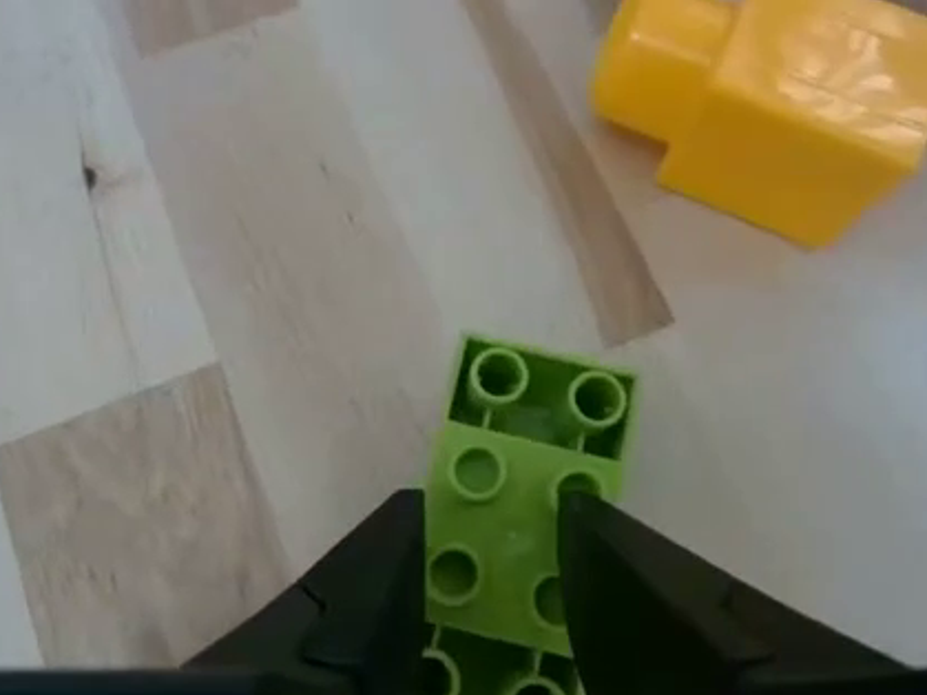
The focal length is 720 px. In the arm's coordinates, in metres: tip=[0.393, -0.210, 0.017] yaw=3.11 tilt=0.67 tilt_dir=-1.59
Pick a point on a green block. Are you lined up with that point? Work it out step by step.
Green block: pixel (521, 519)
Where the gripper would land, going straight down: (497, 528)
Error right in the image ≈ 0.003 m
Error up in the image ≈ 0.001 m
Image right, in the arm's axes = (cos(yaw), sin(yaw)) = (cos(3.11), sin(3.11)) = (-1.000, 0.032)
Image up, in the arm's axes = (-sin(yaw), cos(yaw)) = (-0.032, -1.000)
Move = error right × image right + error up × image up = 0.003 × (-1.000, 0.032) + 0.001 × (-0.032, -1.000) = (-0.003, -0.001) m
Goal = tip + move = (0.393, -0.210) + (-0.003, -0.001) = (0.390, -0.211) m
Distance to move = √((-0.003)² + (-0.001)²) = 0.003 m
Lined up (within 0.02 m)? 0.003 < 0.02, so yes
